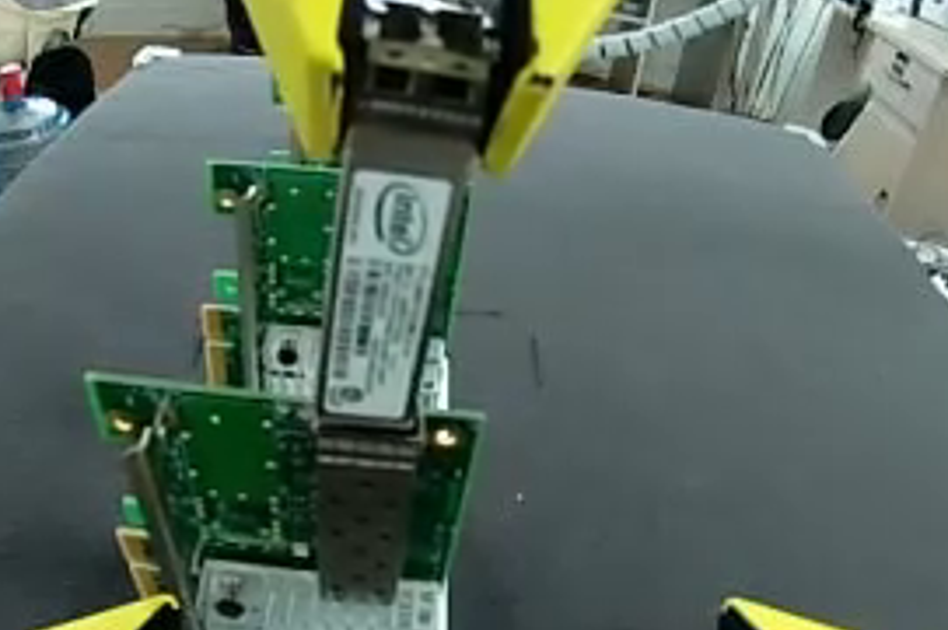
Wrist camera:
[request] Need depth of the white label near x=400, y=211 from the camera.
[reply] Roughly 4 inches.
